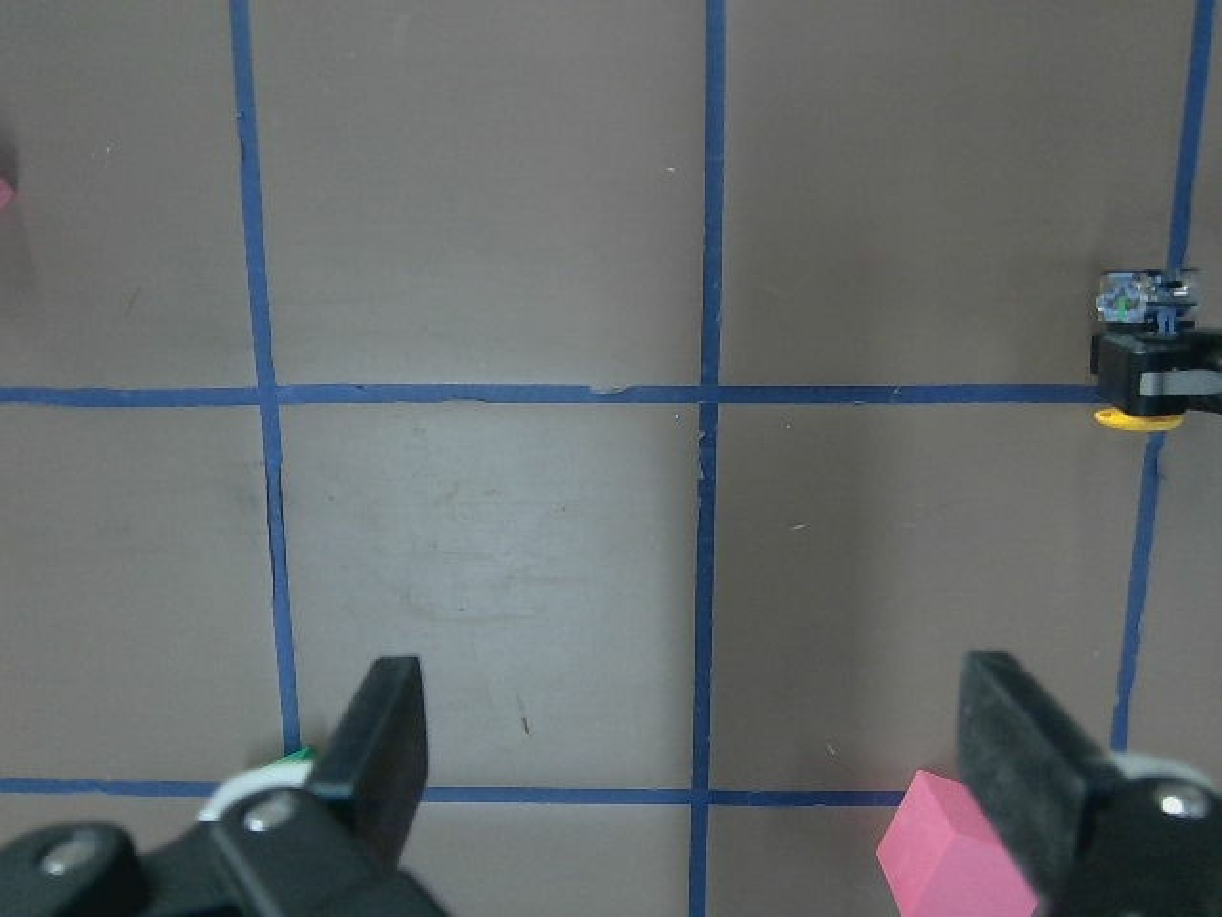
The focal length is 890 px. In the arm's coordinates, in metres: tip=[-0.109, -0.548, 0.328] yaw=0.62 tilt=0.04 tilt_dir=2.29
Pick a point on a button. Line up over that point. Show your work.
Button: at (1142, 373)
Spot straight below the gripper: (664, 428)
Gap right in the picture ≈ 0.226 m
Gap up in the picture ≈ 0.029 m
Picture right, in the arm's axes = (cos(yaw), sin(yaw)) = (cos(0.62), sin(0.62)) = (0.814, 0.581)
Picture up, in the arm's axes = (-sin(yaw), cos(yaw)) = (-0.581, 0.814)
Move = gap right × picture right + gap up × picture up = 0.226 × (0.814, 0.581) + 0.029 × (-0.581, 0.814) = (0.167, 0.155) m
New position = tip + move = (-0.109, -0.548) + (0.167, 0.155) = (0.058, -0.393) m
Distance to move = √(0.167² + 0.155²) = 0.228 m
Lined up already (within 0.02 m)? 0.228 ≥ 0.02, so no
